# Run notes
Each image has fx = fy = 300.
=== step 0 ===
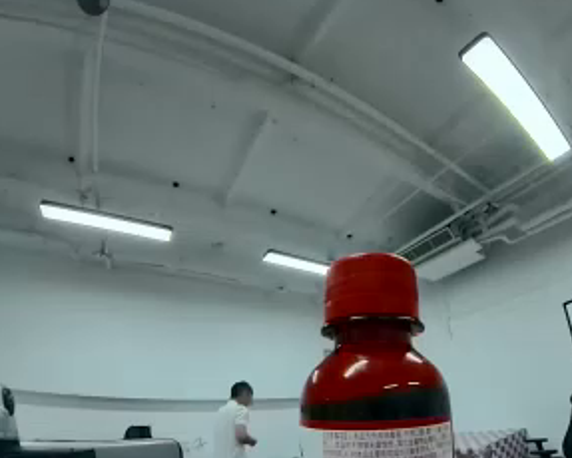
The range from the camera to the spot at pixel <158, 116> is 3.01 m.
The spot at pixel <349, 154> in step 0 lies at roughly 3.31 m from the camera.
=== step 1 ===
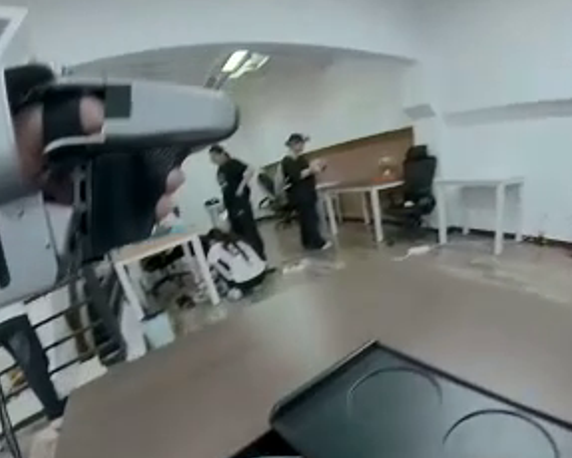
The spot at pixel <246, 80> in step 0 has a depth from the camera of 2.60 m.
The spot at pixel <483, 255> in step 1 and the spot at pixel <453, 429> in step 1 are 3.38 m apart.
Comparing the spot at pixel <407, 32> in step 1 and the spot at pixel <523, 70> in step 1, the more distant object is the spot at pixel <407, 32> in step 1.
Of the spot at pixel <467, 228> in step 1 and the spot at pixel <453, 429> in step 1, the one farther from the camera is the spot at pixel <467, 228> in step 1.
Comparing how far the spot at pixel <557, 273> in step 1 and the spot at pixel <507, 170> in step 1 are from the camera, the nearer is the spot at pixel <557, 273> in step 1.
